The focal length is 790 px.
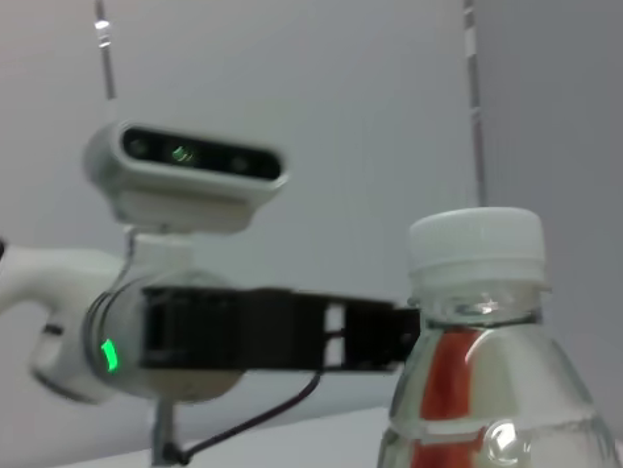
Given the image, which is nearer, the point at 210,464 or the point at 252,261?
the point at 210,464

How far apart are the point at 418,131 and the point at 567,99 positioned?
0.621 ft

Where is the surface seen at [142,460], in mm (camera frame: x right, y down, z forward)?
(-167, 225, 789)

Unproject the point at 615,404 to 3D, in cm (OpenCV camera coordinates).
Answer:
(28.4, 15.9, 75.0)

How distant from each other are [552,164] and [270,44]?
1.054 ft

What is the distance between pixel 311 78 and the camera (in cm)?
88.0

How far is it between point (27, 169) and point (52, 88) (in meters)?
0.084

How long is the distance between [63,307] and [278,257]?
0.428 m

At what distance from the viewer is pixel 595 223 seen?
0.751 m

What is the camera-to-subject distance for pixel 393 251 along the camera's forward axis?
3.001ft

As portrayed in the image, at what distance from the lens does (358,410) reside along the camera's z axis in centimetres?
89.6

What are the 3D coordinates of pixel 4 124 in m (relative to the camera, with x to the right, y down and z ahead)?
(-0.302, -0.108, 0.793)

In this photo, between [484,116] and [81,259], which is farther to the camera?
[484,116]

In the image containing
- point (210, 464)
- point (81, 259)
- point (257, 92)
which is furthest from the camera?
point (257, 92)

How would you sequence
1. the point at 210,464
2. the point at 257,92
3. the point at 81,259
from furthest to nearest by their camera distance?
1. the point at 257,92
2. the point at 210,464
3. the point at 81,259

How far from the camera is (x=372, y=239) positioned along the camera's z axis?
90.8 centimetres

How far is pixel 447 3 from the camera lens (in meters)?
0.925

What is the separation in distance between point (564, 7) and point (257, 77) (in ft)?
1.036

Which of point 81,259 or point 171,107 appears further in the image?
point 171,107

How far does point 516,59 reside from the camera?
848 mm

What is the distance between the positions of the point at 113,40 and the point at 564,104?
454 millimetres

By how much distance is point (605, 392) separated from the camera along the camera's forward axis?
2.497 feet

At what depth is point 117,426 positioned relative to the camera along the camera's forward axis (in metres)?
0.835
